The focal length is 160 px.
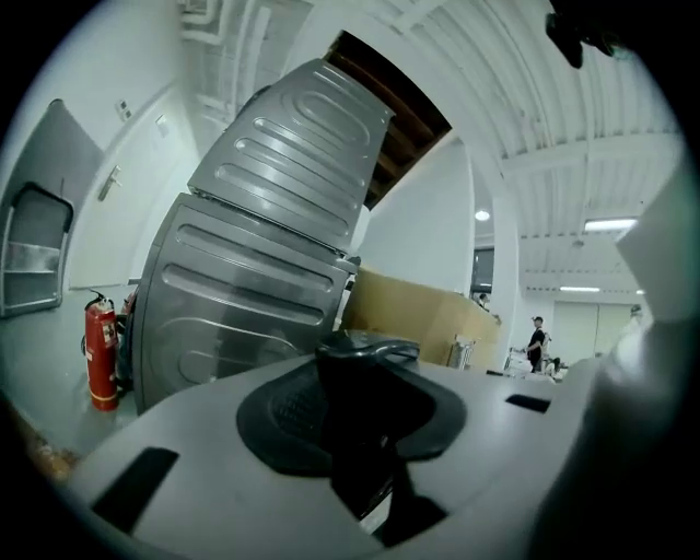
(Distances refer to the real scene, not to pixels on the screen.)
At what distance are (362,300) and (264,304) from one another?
406 mm

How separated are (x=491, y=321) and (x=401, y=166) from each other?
1.652 m

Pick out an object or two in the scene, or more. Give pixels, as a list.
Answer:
- dispenser (366, 410)

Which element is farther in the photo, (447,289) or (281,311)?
(447,289)

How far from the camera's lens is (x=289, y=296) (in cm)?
39.8

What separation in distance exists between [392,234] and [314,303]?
1320 millimetres

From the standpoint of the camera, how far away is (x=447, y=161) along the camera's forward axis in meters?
1.222

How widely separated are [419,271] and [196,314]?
4.116ft

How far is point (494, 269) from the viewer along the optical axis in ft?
4.393

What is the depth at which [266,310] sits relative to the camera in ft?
1.212

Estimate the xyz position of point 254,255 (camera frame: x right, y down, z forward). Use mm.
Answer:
(-216, -43, 354)

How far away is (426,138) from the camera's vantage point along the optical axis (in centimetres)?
123.6

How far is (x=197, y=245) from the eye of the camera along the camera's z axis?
28.7 centimetres

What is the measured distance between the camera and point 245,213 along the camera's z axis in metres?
0.342

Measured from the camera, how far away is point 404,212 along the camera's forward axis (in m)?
1.511

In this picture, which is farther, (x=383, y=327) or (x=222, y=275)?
(x=383, y=327)

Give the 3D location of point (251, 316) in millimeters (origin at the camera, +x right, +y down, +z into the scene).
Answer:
(-226, 101, 350)

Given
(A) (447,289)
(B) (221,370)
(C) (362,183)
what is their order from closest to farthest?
1. (B) (221,370)
2. (C) (362,183)
3. (A) (447,289)
